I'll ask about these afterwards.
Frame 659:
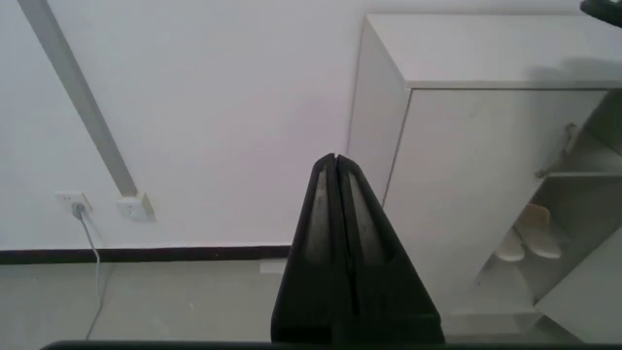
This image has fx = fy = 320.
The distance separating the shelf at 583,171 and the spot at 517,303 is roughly 404 millimeters.
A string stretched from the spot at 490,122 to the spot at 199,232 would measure 777 millimeters.
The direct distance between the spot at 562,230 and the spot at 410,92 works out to 613 millimeters.
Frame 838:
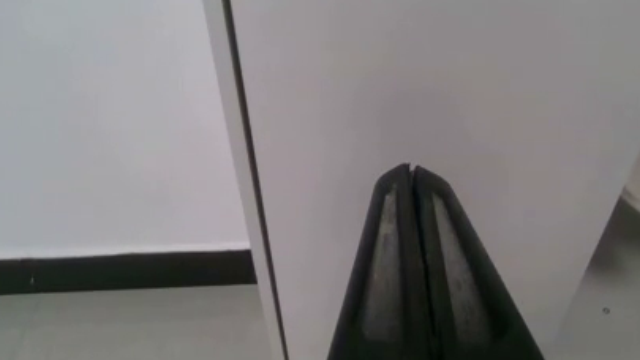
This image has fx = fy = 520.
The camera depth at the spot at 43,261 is 706 millimeters.
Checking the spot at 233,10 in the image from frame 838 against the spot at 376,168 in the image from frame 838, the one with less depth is the spot at 233,10 in the image from frame 838.
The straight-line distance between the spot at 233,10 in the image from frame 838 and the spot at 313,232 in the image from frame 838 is 140 millimeters.
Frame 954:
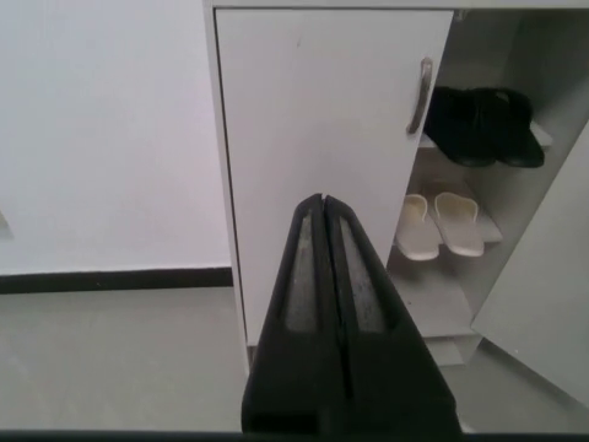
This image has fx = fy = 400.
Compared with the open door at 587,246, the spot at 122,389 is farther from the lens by 251 millimeters.
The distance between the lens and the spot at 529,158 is 525 millimeters.
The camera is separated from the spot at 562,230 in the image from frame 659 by 694 millimeters.
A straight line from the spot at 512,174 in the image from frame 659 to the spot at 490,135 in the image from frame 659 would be 94 millimeters long.
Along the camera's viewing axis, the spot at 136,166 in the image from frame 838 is 617 millimeters out.
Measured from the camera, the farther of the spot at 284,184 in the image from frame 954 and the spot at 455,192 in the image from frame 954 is the spot at 455,192 in the image from frame 954.
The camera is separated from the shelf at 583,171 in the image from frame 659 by 547 millimeters.
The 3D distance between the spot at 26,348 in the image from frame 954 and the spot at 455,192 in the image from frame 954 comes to 970 millimeters.
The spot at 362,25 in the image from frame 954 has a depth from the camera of 384 millimeters.
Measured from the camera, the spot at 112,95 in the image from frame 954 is 677 millimeters away.
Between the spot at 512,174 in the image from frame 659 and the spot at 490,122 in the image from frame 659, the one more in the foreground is the spot at 490,122 in the image from frame 659.
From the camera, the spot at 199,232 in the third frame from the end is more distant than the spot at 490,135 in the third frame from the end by 523 millimeters.
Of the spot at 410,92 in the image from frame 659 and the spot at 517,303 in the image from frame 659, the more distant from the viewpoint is the spot at 517,303 in the image from frame 659.
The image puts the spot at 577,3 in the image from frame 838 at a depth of 231 millimeters.
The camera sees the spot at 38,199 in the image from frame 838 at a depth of 652 millimeters.
